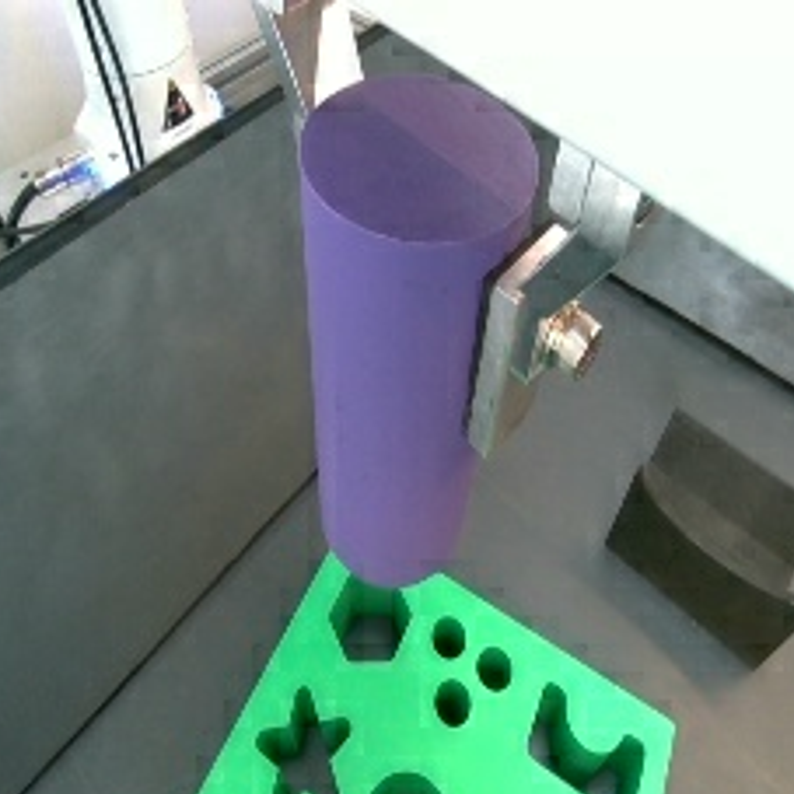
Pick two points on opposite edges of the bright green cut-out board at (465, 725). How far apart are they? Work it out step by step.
Real size ~ 25.8 cm
Edges: (236, 725), (669, 725)
Apparent size = 669 - 236 = 433 px
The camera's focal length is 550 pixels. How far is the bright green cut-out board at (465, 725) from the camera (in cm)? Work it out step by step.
Depth = focal length * real size / apparent size = 550 * 25.8 / 433 = 32.8 cm
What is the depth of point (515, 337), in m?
0.12
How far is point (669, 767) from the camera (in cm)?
35.7
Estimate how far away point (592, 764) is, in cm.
32.7
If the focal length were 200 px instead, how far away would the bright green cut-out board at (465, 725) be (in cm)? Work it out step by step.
Depth = focal length * real size / apparent size = 200 * 25.8 / 433 = 11.9 cm
